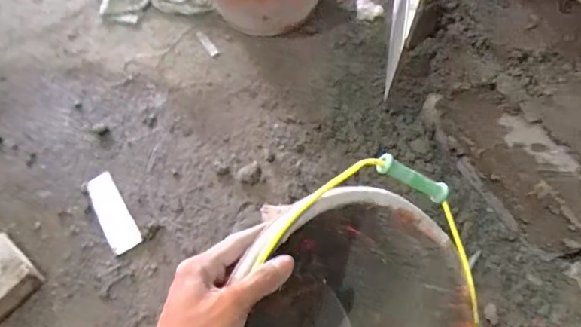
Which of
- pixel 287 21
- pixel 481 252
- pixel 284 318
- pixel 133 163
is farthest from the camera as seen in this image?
pixel 287 21

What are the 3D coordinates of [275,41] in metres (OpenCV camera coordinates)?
(-0.027, -0.212, 0.768)

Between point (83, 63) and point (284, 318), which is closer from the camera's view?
point (284, 318)

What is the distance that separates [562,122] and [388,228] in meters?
0.207

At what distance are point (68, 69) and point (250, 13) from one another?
31.8 centimetres

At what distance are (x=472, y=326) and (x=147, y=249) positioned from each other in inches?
16.59

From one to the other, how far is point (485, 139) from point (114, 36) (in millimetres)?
626

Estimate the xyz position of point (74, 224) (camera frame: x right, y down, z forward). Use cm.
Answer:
(-30.6, 8.6, 62.3)

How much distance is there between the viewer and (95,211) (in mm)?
633

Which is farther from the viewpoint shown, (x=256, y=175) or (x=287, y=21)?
(x=287, y=21)

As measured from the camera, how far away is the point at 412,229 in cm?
42.1

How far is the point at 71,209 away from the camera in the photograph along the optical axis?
25.12 inches

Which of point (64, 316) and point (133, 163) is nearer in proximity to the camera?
point (64, 316)

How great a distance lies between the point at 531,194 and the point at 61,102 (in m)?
0.694

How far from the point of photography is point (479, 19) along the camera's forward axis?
47.8 cm

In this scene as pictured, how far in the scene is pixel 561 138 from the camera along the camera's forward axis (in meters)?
0.455

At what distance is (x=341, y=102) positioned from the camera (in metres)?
0.715

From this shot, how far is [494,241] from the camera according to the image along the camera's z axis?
1.999 feet

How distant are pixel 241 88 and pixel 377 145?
0.239 meters

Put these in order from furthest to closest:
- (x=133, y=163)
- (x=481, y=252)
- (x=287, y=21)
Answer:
(x=287, y=21) → (x=133, y=163) → (x=481, y=252)

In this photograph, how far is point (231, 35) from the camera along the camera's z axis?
77.7 centimetres

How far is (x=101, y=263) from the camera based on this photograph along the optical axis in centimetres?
60.5

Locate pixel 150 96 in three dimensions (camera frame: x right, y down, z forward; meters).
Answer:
(-0.230, -0.109, 0.720)
